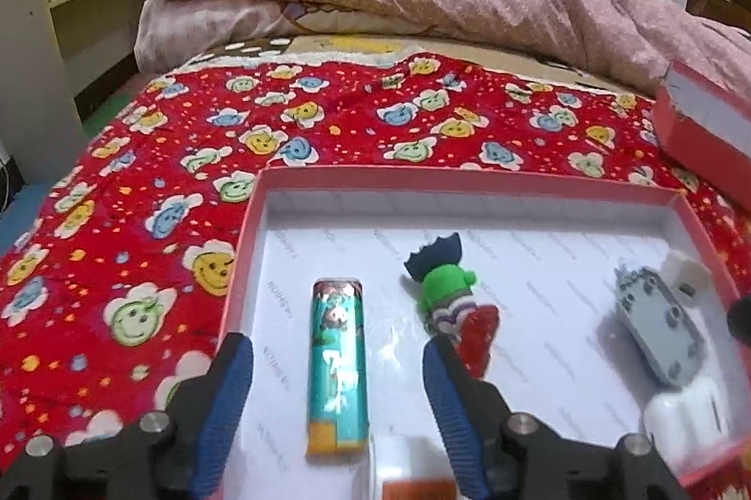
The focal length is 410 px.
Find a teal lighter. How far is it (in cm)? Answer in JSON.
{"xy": [339, 370], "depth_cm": 15.9}
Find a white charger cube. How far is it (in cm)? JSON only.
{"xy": [684, 274], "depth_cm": 16.4}
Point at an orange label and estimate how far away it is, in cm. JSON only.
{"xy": [410, 489], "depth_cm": 10.3}
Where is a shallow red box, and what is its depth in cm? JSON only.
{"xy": [245, 243], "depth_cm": 18.0}
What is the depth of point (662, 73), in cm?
48.3
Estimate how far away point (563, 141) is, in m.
0.320
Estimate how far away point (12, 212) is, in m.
1.049
